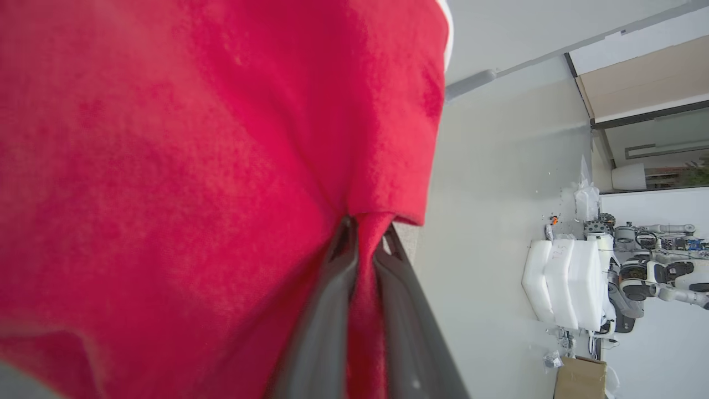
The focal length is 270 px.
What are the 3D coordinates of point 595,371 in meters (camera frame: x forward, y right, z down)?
(1.603, 1.480, 1.056)

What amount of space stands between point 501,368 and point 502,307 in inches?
10.52

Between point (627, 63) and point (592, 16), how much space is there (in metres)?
3.525

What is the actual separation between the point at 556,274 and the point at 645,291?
3.216 ft

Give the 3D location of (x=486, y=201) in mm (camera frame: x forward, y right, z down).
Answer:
(1201, 579, 8)

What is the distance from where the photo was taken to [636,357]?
2.310 meters

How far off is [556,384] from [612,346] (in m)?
1.438

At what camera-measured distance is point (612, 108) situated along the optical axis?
123.99 inches

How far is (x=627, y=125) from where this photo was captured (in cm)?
320.9

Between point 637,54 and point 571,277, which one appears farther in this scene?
point 637,54

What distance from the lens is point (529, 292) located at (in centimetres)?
141.1

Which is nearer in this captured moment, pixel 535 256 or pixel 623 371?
pixel 535 256

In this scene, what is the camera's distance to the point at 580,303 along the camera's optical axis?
1299 mm

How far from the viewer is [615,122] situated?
3221 mm

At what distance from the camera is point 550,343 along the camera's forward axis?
165.4cm

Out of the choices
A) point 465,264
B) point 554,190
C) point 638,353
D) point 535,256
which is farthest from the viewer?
point 638,353

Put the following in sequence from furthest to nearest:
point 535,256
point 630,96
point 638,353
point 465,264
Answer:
1. point 630,96
2. point 638,353
3. point 535,256
4. point 465,264

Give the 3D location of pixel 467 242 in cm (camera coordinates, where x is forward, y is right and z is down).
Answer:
(107.3, 44.2, 16.9)

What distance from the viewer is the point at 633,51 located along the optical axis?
104.78 inches

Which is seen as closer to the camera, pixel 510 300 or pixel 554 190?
pixel 510 300

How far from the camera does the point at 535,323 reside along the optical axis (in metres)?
1.497

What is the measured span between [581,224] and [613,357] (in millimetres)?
1318

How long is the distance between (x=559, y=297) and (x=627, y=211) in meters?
2.368
